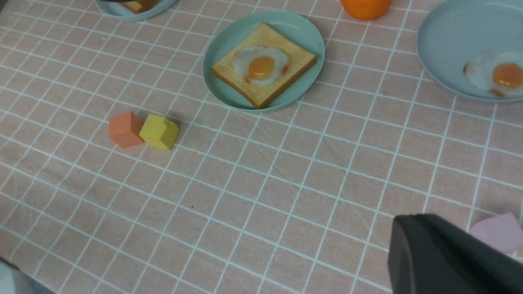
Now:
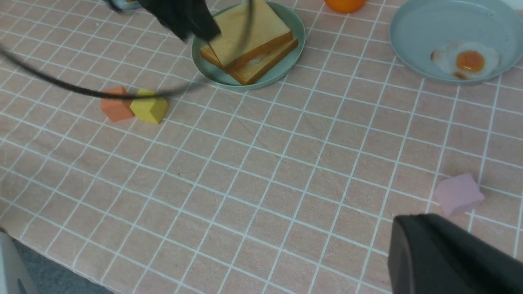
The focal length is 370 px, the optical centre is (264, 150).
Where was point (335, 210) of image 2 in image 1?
[361, 250]
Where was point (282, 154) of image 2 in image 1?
[301, 184]
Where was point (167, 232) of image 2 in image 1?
[182, 272]
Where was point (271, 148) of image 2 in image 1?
[290, 177]
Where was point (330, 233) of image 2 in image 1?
[356, 277]
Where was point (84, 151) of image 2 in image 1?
[94, 181]
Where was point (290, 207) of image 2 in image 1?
[312, 245]
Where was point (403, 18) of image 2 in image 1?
[432, 25]
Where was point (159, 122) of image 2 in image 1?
[170, 148]
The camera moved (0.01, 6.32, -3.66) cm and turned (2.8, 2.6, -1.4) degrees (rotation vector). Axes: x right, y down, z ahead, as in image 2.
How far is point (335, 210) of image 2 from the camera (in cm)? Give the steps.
Match in image 1: (361, 250)
Lens distortion: small
Without the rotation = (361, 250) rotated by (-2.8, -2.6, 1.4) degrees = (342, 271)
Parallax in y = 271 - 210 = 61 px
Pixels from centre = 271 - 150 = 121 px
Depth = (focal length · move down - pixels from centre · move ahead) / parallax = (370 · 6.32 - 121 · (-3.66)) / 61 = (2338.4 - (-442.86)) / 61 = 2781.26 / 61 = 45.6 cm
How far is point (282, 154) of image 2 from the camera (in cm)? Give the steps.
Match in image 1: (301, 184)
Lens distortion: small
Without the rotation = (301, 184) rotated by (-2.8, -2.6, 1.4) degrees = (283, 203)
Parallax in y = 203 - 154 = 49 px
Pixels from centre = 203 - 150 = 53 px
Depth = (focal length · move down - pixels from centre · move ahead) / parallax = (370 · 6.32 - 53 · (-3.66)) / 49 = (2338.4 - (-193.98)) / 49 = 2532.38 / 49 = 51.7 cm
